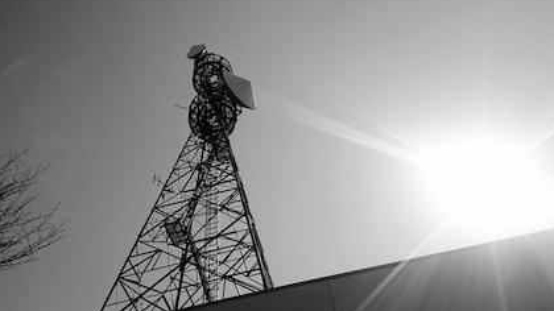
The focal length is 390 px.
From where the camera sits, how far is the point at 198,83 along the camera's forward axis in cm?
1625

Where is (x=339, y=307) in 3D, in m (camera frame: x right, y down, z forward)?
(1.04, 2.61, 6.77)

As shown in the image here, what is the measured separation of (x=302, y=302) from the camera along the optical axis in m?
7.00

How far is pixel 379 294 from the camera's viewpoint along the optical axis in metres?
6.82

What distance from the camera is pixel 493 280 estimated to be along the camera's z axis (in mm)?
6833

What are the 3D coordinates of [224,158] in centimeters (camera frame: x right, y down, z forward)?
(-207, 12, 1494)

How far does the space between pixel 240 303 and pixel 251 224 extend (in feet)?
15.0

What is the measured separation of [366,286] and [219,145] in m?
9.62

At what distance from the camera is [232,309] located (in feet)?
23.3

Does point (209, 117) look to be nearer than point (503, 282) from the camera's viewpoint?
No

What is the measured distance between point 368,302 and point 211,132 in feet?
34.4

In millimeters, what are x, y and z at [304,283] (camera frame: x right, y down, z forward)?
(471, 2383, 7258)

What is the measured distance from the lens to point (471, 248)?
287 inches

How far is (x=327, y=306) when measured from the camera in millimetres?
6841

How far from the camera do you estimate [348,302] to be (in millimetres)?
6797

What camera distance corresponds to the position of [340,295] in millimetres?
6920

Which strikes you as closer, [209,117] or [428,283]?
[428,283]

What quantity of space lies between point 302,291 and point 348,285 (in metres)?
0.84

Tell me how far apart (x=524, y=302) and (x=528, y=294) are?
0.17 m

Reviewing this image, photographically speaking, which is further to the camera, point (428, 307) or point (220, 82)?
point (220, 82)

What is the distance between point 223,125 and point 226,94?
51.5 inches
